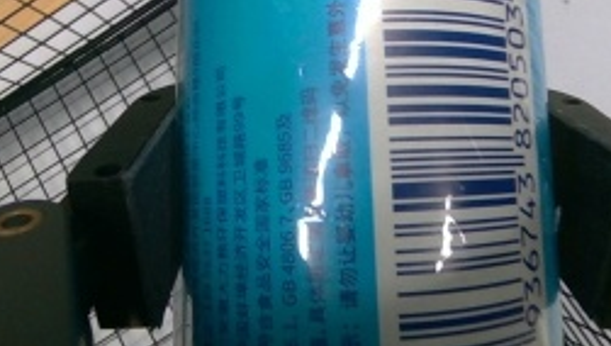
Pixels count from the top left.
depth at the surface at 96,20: 24 centimetres
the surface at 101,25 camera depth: 24 centimetres
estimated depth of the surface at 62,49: 24 centimetres
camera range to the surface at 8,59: 24 centimetres
